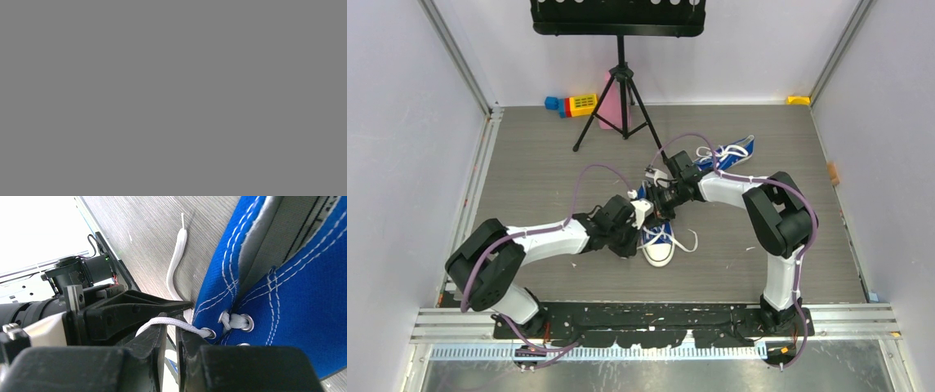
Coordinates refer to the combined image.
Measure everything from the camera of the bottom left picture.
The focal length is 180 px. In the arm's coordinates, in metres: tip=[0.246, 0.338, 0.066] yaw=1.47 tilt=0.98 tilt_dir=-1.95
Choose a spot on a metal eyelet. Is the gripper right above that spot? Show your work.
Metal eyelet: pixel (246, 323)
Where the gripper would land: (215, 293)
Gap right in the image: about 0.060 m
Gap up in the image: about 0.037 m (measured in the arm's xy plane; from this camera angle, the point appears below the landing spot)
Image right, in the arm's axes = (cos(yaw), sin(yaw)) = (cos(1.47), sin(1.47)) = (0.101, 0.995)
Image up, in the arm's axes = (-sin(yaw), cos(yaw)) = (-0.995, 0.101)
Move = gap right * image right + gap up * image up = 0.060 * (0.101, 0.995) + 0.037 * (-0.995, 0.101) = (-0.031, 0.063) m
New position = tip + move = (0.246, 0.338) + (-0.031, 0.063) = (0.215, 0.401) m
Distance to move = sqrt((-0.031)^2 + 0.063^2) = 0.070 m
Lined up (within 0.02 m)? 0.070 >= 0.02, so no
